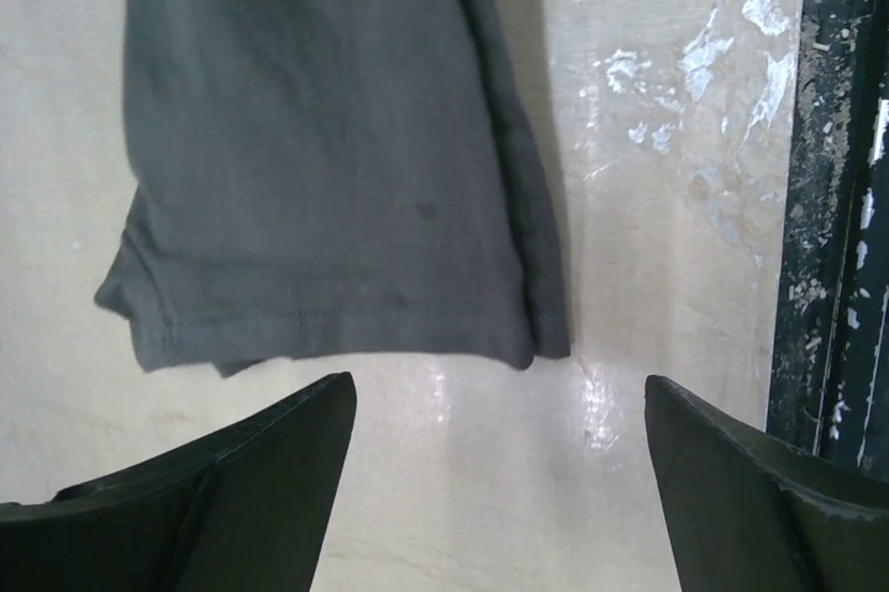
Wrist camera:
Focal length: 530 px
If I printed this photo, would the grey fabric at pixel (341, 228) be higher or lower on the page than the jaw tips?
higher
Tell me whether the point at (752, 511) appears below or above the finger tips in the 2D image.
below
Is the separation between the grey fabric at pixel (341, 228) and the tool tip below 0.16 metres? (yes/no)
yes
